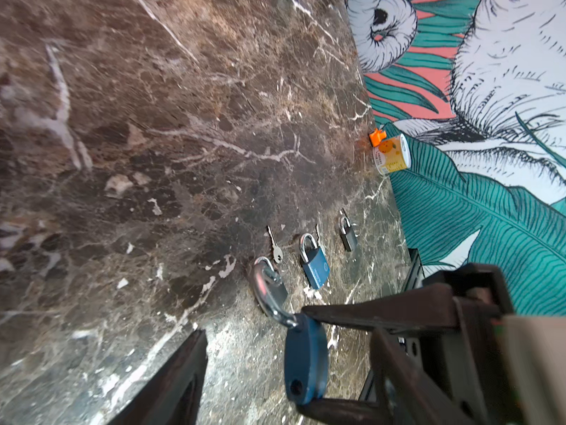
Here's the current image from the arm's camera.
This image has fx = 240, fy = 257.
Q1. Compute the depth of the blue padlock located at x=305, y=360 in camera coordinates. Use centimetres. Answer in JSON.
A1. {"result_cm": 12.2}

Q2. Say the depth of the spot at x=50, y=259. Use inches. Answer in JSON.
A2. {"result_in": 5.1}

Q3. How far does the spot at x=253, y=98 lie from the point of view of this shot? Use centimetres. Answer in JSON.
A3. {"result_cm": 27.0}

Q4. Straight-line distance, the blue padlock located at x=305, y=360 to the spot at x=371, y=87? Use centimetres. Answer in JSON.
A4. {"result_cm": 73.2}

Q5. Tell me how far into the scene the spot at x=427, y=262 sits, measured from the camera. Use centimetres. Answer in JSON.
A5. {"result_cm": 70.8}

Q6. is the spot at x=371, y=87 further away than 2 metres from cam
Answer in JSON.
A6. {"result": false}

